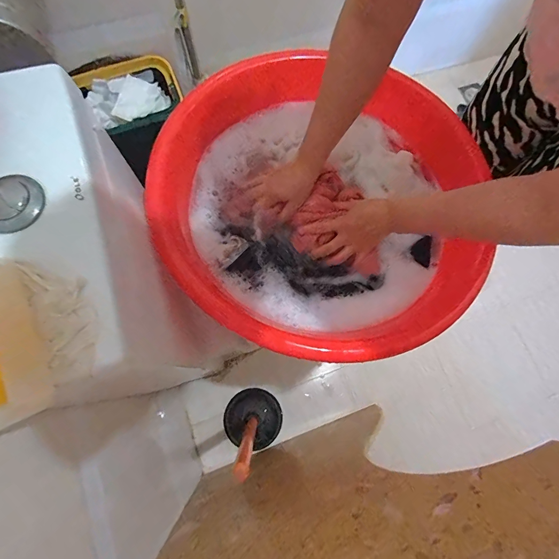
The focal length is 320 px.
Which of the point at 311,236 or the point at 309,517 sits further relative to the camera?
the point at 311,236

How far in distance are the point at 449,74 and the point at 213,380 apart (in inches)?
58.20

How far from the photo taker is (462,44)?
1222 millimetres

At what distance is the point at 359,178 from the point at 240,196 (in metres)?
0.217

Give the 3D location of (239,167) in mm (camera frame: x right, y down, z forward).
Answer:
(-73, -202, 580)

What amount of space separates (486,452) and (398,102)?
1255 mm

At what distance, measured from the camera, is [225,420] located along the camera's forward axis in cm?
89.7

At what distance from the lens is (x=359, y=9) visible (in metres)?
0.361

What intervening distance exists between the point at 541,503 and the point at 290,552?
0.264 m

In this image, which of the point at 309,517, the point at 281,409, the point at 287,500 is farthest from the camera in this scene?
the point at 281,409

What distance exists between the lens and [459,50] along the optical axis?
4.060ft

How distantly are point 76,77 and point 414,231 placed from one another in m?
0.709

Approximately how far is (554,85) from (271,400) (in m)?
0.853

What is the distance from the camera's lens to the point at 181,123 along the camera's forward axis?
0.515 meters

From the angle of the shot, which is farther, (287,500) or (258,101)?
(258,101)

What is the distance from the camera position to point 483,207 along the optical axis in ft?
1.281

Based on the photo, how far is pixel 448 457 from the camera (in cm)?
119.6

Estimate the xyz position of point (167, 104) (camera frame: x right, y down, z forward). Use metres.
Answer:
(-0.232, -0.360, 0.663)

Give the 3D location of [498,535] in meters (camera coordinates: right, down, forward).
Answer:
(0.192, 0.225, 0.282)

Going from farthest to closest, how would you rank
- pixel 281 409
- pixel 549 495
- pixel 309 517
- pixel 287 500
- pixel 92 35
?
1. pixel 281 409
2. pixel 92 35
3. pixel 287 500
4. pixel 309 517
5. pixel 549 495

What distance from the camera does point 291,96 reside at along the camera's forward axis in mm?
605

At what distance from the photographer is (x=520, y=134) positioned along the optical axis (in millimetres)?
563

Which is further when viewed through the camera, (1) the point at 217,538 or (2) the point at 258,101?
(2) the point at 258,101
